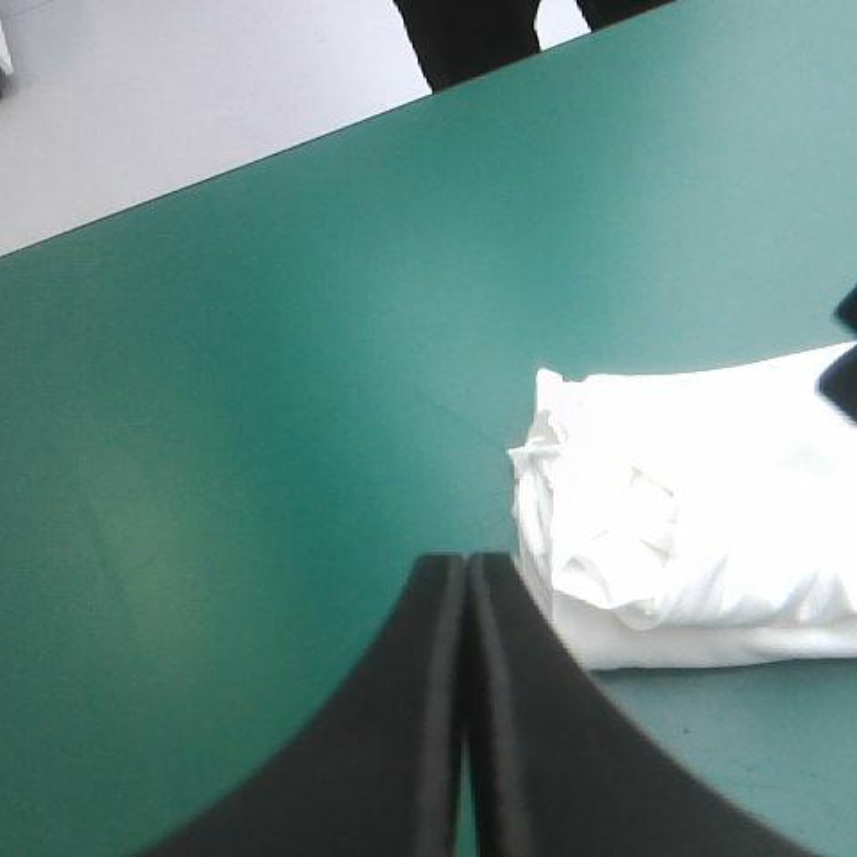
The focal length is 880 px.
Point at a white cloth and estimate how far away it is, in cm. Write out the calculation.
Pixel: (711, 522)
Opposite edges: (760, 363), (782, 657)
Span in the image = √((782 - 760)² + (657 - 363)²) = 295 px
Actual span ≈ 15.8 cm
Depth = focal length · actual span / span in the image = 880 · 15.8 / 295 = 47.1 cm
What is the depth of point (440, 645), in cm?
9.1
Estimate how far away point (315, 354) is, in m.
0.557
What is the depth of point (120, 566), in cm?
50.9
